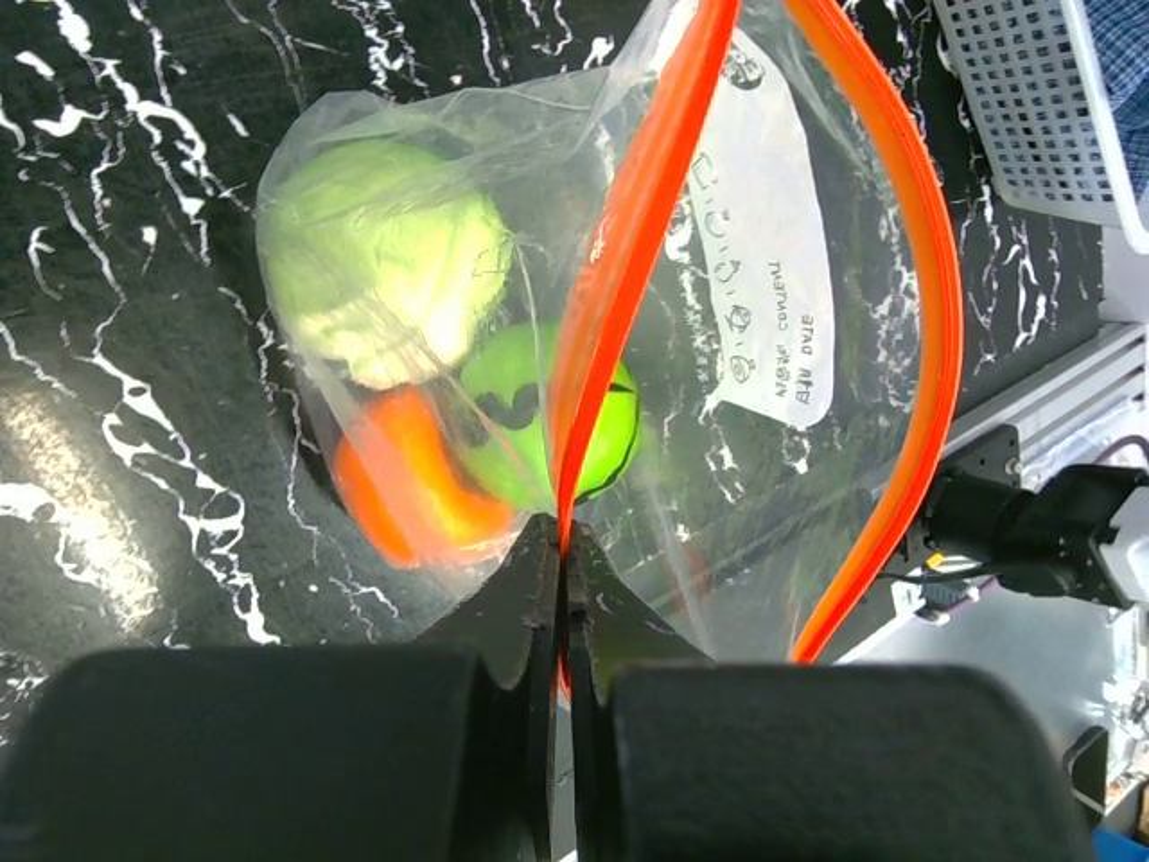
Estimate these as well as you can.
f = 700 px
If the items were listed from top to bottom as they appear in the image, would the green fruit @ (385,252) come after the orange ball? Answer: no
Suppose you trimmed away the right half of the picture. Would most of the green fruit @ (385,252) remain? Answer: yes
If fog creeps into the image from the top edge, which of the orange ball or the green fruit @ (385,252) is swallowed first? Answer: the green fruit
